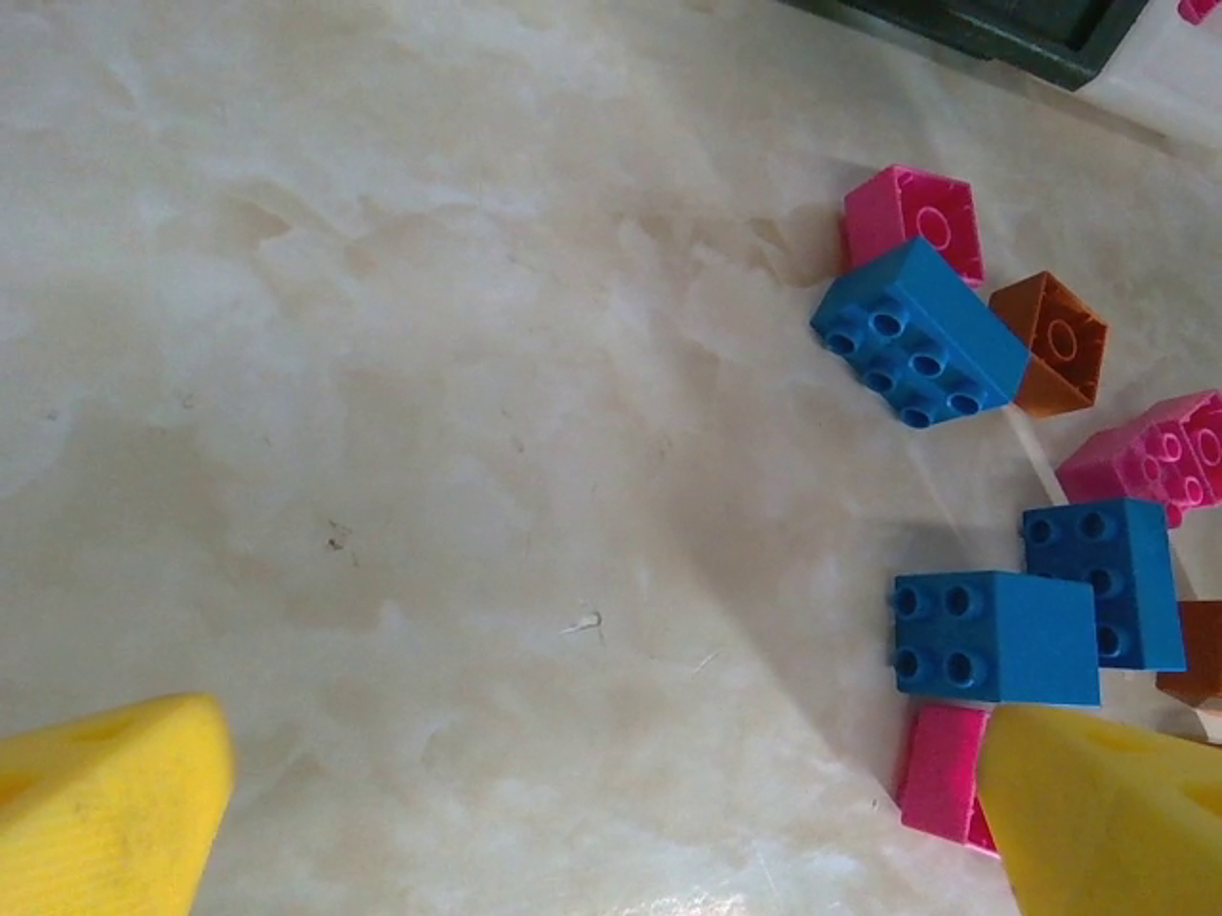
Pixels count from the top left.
<question>To tow the blue lego at (x=905, y=323) farther from the pink brick at (x=1165, y=457), which way should the robot drag it, right or left?</question>
<answer>left</answer>
<question>If a hook dragged the blue brick at (x=999, y=638) horizontally until it reached the nearer side edge of the picture, would it move right or left?</question>
<answer>right</answer>
<question>If the image were wrongly displayed as its mirror image, which way would one look from the blue lego at (x=905, y=323) to find the pink brick at (x=1165, y=457), left or right?</question>
<answer>left</answer>
<question>Would rotating the camera to the right push the magenta brick at (x=902, y=205) further from the centre of view?</question>
<answer>no</answer>
